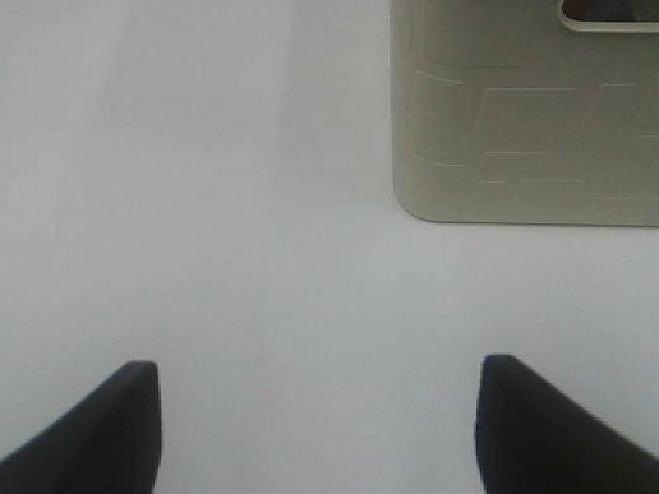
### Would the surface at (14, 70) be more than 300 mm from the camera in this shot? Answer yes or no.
Yes.

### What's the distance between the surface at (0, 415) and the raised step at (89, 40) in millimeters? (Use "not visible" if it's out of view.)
not visible

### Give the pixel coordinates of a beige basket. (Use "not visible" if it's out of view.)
(557, 107)

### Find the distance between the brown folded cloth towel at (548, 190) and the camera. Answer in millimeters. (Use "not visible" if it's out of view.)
not visible

